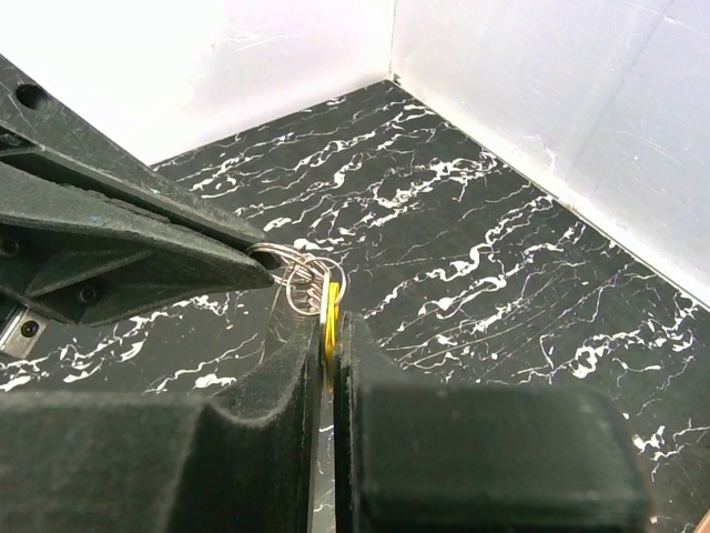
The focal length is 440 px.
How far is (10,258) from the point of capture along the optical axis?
13.4 cm

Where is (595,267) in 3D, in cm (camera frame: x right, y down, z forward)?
(30.0, -0.4, 54.4)

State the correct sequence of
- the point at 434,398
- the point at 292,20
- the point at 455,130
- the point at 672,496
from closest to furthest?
1. the point at 434,398
2. the point at 672,496
3. the point at 292,20
4. the point at 455,130

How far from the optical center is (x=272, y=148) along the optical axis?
26.13 inches

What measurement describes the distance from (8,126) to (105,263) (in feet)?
0.145

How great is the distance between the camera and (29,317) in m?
0.152

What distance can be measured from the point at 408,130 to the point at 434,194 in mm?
154

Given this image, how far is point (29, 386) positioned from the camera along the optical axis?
0.424m

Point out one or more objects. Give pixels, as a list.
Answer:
- keyring (300,280)

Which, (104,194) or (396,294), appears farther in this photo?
(396,294)

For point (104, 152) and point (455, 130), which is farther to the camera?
point (455, 130)

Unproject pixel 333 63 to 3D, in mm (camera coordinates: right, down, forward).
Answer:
(-38, -353, 743)

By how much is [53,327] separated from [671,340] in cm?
68.0

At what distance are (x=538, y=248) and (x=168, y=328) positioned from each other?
0.456 m

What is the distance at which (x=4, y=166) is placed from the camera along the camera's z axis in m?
0.115

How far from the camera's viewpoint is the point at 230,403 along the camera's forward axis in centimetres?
7.3

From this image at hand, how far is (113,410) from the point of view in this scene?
1.33 inches

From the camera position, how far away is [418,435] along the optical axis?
3.4cm
